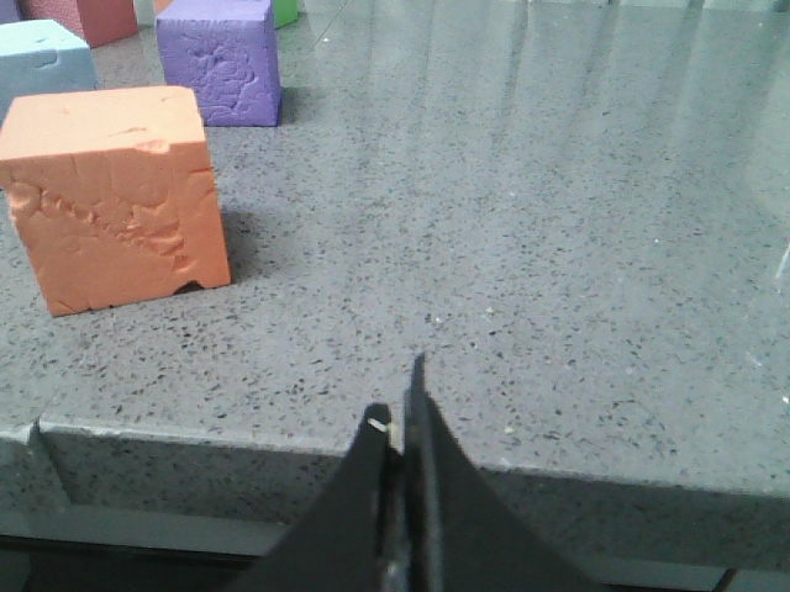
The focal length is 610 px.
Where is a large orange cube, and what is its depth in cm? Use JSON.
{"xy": [108, 175], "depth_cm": 19.5}
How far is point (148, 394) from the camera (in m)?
0.19
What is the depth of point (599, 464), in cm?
17.0
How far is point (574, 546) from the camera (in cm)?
18.0
